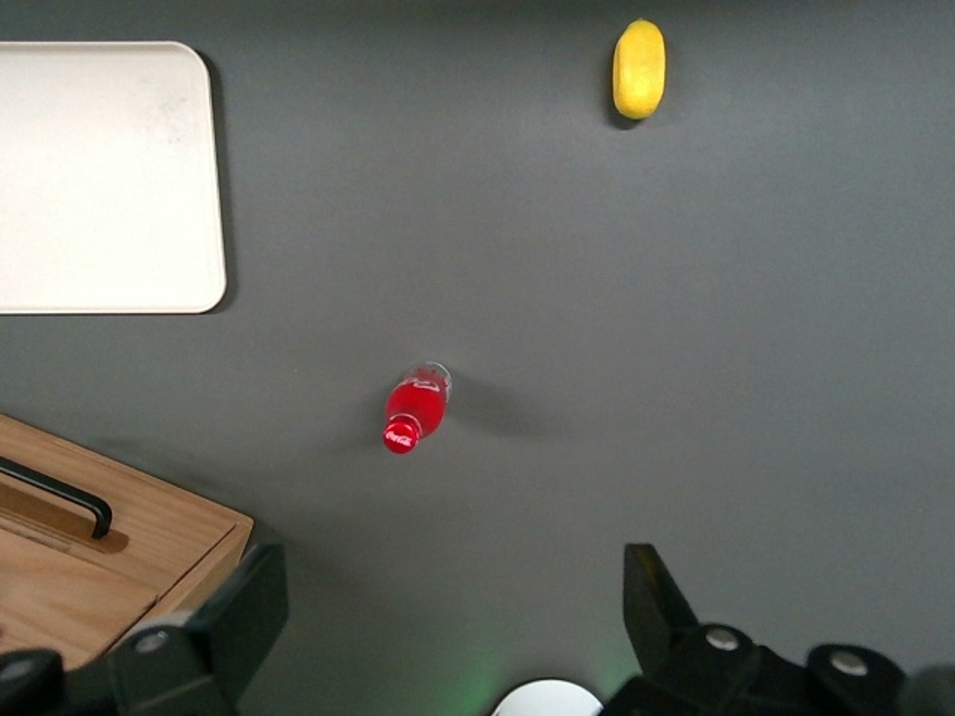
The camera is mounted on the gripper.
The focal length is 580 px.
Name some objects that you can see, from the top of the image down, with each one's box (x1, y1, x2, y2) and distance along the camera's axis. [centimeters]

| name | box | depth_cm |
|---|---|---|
| white tray | [0, 42, 225, 313] | 60.2 |
| red coca-cola bottle | [383, 361, 452, 453] | 48.2 |
| wooden drawer box | [0, 416, 252, 668] | 56.7 |

